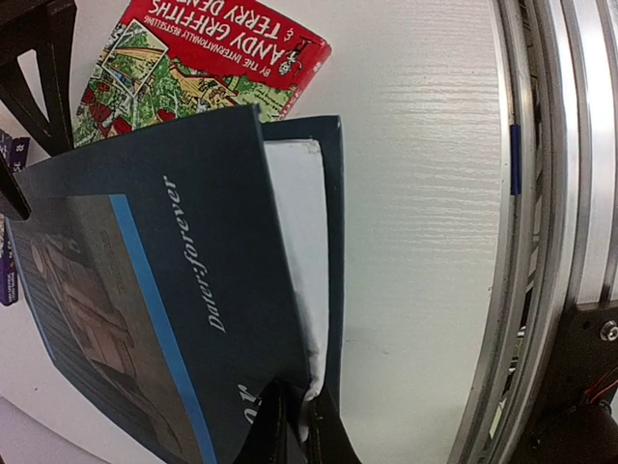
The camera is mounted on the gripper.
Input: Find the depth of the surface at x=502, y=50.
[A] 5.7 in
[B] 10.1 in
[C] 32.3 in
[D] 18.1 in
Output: A
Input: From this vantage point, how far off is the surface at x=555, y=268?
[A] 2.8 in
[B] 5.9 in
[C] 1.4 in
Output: B
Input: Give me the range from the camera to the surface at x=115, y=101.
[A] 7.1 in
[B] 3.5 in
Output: A
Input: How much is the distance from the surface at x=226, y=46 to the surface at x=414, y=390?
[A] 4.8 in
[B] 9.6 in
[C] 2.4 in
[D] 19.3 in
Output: B
